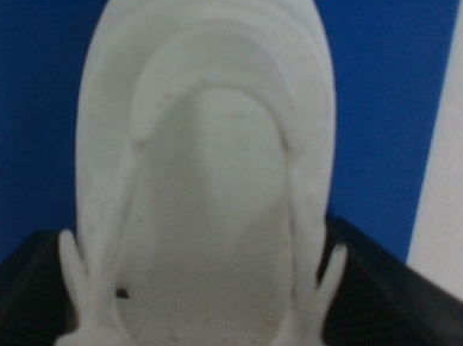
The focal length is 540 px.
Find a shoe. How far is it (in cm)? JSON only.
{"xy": [207, 114], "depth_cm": 11.9}
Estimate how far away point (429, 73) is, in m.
0.125
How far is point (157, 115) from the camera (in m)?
0.120
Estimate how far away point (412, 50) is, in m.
0.124
